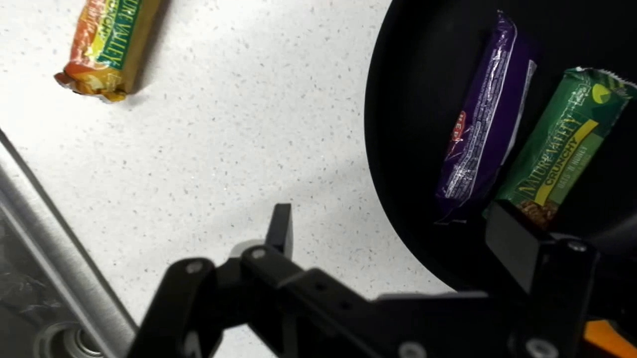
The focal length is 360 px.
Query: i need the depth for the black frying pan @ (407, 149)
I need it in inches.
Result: 10.7 in
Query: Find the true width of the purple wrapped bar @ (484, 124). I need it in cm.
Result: 3.7 cm
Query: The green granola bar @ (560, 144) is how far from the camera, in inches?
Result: 9.7 in
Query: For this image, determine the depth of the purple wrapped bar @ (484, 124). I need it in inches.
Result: 9.5 in
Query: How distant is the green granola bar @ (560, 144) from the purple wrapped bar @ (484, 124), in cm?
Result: 5.5 cm
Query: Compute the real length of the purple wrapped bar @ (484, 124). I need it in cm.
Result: 12.7 cm
